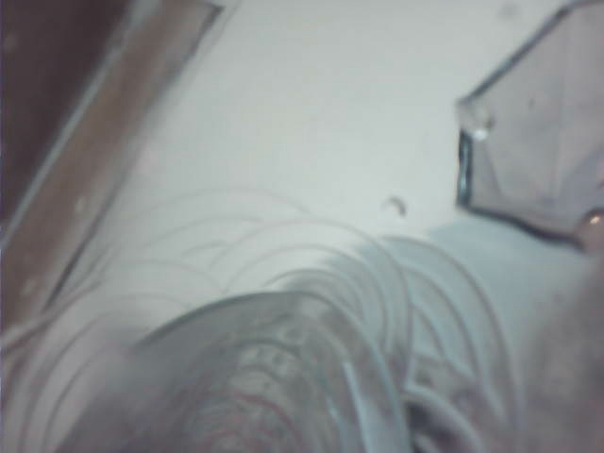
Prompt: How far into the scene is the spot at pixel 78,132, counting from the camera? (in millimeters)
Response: Approximately 426 millimeters

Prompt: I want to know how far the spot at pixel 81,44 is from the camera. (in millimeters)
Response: Approximately 411 millimeters

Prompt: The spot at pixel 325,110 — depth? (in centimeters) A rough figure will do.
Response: Approximately 26 centimeters

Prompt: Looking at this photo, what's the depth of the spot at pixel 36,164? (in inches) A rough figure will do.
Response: Approximately 17 inches

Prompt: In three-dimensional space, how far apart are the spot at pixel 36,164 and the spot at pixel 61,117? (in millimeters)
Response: Approximately 53 millimeters

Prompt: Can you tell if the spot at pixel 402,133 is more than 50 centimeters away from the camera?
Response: No

